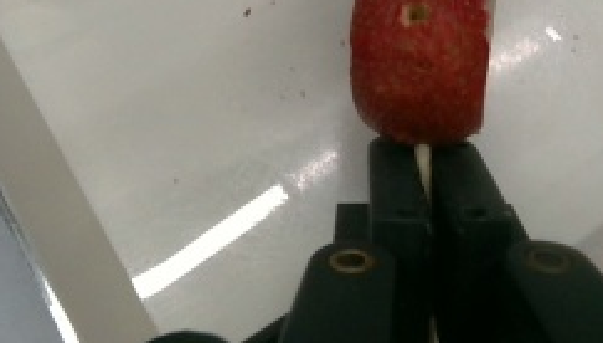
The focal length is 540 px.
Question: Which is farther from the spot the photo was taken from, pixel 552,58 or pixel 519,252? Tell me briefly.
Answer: The more distant is pixel 552,58.

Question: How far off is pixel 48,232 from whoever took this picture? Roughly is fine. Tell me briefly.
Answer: The camera is 10 centimetres from pixel 48,232.

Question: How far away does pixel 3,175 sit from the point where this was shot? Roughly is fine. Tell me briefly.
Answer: About 10 centimetres.

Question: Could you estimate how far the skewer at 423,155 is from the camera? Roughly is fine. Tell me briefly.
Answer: The skewer at 423,155 sits about 8 centimetres away.

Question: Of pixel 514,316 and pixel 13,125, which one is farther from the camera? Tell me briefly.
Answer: The farther one is pixel 13,125.

